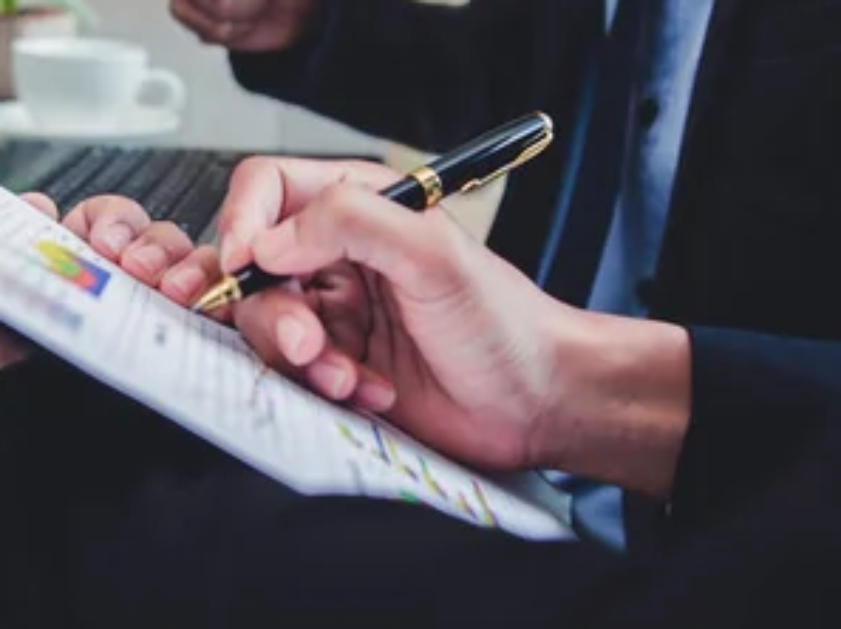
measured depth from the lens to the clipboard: 18.5 inches
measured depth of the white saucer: 37.1 inches
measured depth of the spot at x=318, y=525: 17.3 inches
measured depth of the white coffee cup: 37.3 inches
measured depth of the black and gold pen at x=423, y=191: 22.7 inches
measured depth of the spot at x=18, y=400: 18.8 inches
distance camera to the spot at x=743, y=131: 27.9 inches
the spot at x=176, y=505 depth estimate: 17.7 inches
